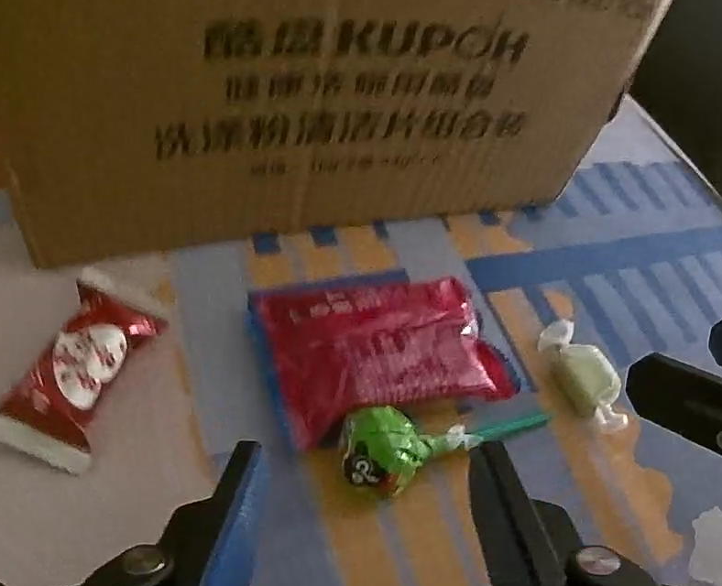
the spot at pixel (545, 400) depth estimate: 19 centimeters
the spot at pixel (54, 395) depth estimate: 14 centimeters
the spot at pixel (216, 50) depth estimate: 14 centimeters
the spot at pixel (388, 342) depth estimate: 17 centimeters
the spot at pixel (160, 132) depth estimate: 16 centimeters
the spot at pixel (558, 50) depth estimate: 17 centimeters
